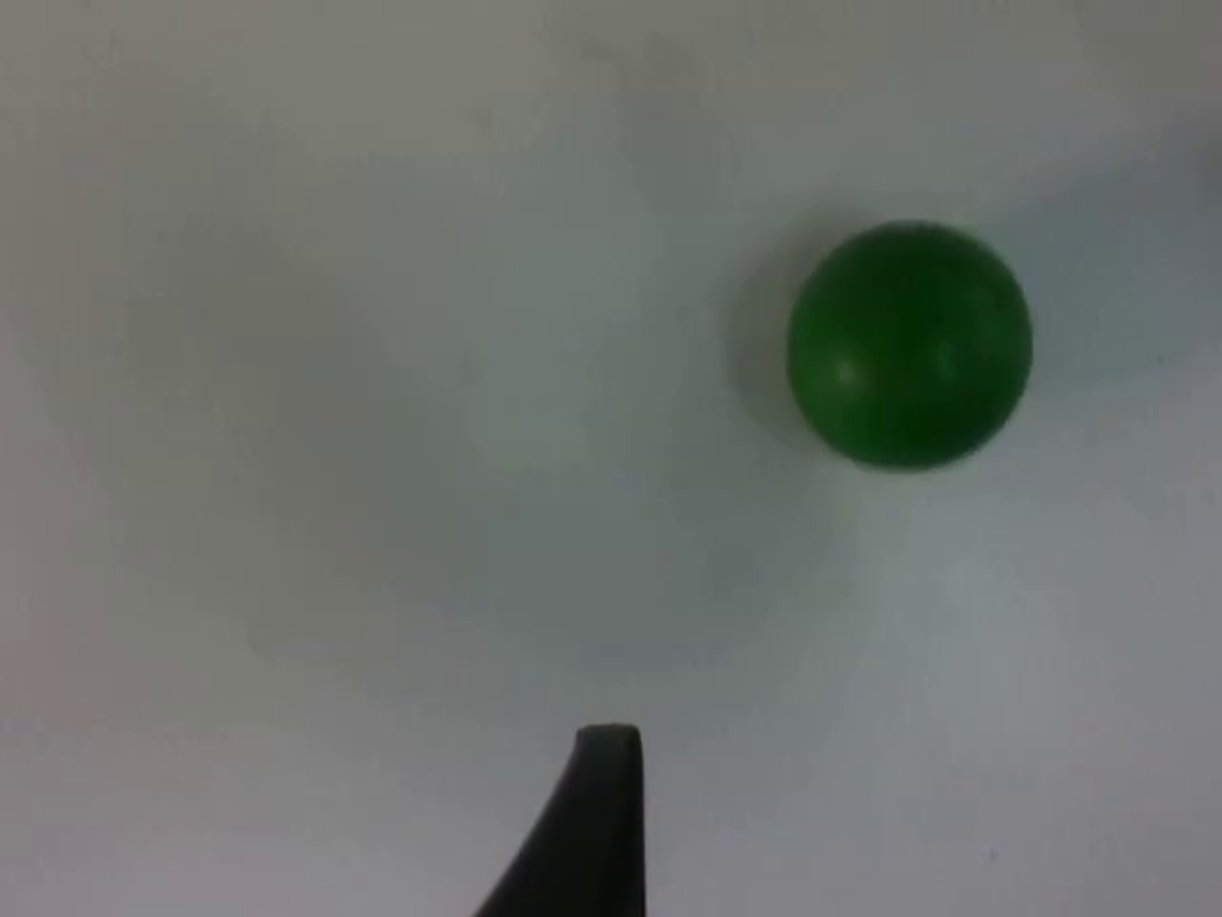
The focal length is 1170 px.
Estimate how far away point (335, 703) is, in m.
0.232
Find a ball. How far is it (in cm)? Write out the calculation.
Location: (909, 344)
Opposite edges: (909, 222), (909, 469)
Apparent size = 469 - 222 = 247 px
Real size ≈ 4.4 cm
Distance from the camera = focal length · real size / apparent size = 1170 · 4.4 / 247 = 20.8 cm
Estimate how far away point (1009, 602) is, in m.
0.240
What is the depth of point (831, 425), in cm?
20.9
